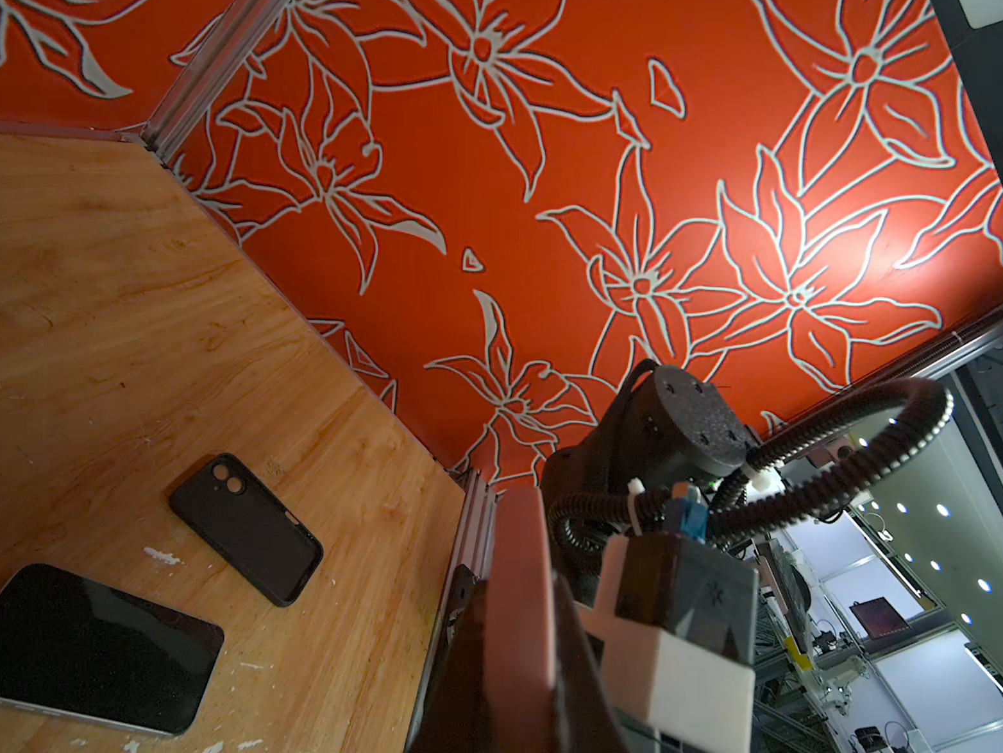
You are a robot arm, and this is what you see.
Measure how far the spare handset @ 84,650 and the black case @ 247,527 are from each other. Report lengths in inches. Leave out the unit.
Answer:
5.6
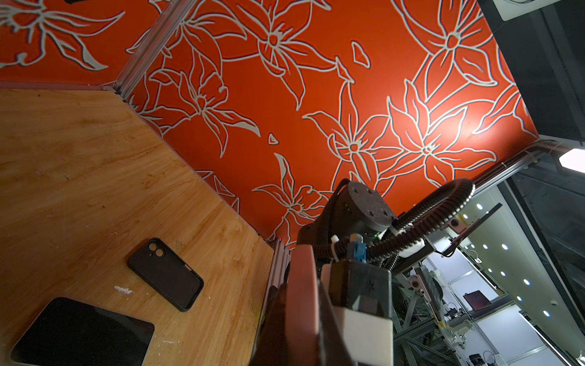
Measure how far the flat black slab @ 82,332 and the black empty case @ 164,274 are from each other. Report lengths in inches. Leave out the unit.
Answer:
5.4
